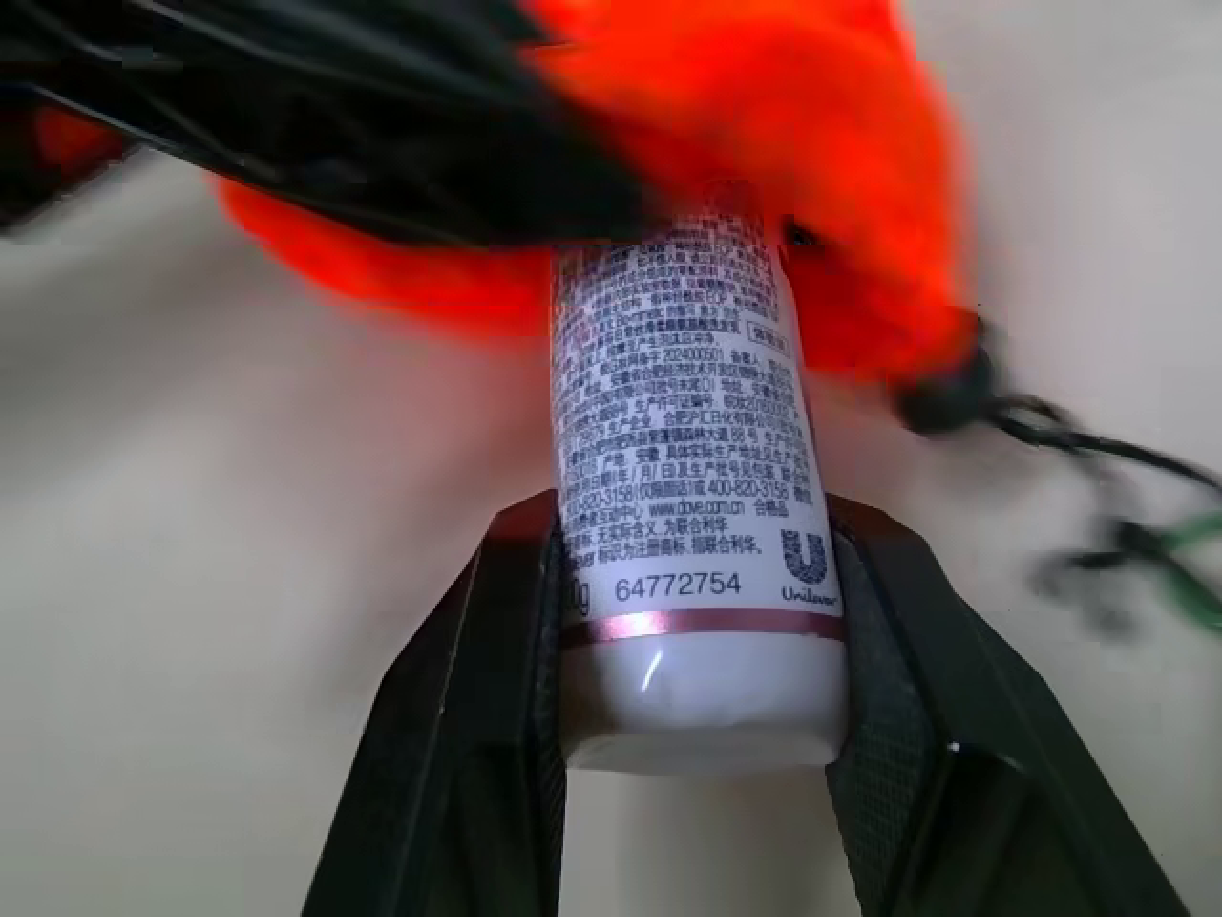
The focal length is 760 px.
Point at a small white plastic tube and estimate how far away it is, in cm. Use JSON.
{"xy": [701, 639], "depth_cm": 6.6}
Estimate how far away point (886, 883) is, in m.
0.066
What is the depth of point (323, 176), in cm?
8.3
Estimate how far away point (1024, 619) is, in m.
0.118
